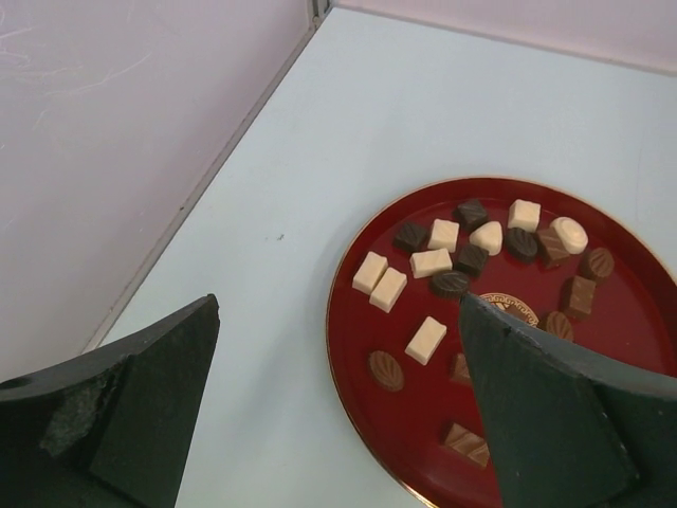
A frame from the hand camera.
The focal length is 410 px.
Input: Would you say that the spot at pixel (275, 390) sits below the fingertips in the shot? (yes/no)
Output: yes
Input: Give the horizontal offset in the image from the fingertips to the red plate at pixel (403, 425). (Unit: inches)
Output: 2.0 in right
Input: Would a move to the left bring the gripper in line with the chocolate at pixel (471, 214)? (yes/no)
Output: no
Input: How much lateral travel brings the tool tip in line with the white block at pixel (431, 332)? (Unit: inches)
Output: 3.0 in right
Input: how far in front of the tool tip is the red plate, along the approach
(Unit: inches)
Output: 0.9 in
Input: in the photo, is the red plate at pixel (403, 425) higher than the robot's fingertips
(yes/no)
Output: no
